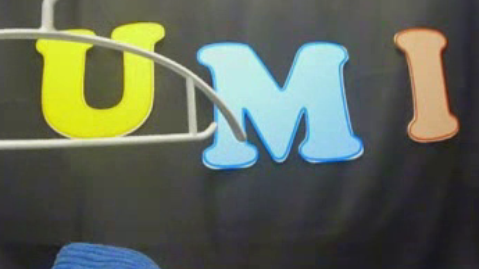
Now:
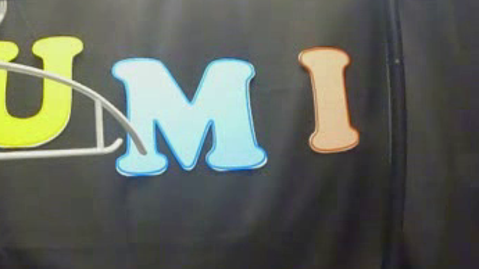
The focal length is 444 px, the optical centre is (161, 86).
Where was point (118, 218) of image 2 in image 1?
[205, 214]
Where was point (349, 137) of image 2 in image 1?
[449, 125]
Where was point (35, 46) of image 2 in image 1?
[114, 33]
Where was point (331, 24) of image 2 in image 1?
[425, 4]
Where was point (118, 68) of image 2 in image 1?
[203, 54]
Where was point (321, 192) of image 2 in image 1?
[421, 184]
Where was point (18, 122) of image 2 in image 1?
[98, 113]
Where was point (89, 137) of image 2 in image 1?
[178, 121]
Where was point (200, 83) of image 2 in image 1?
[291, 69]
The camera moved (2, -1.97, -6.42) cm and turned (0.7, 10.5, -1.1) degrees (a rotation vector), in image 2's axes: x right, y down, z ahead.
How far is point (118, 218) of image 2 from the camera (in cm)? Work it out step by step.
Match in image 1: (205, 214)
Lens distortion: too large to triangulate
Estimated depth ≈ 90.5 cm
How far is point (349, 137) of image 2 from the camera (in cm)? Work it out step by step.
Match in image 1: (449, 125)
Lens distortion: too large to triangulate
Estimated depth ≈ 104.1 cm
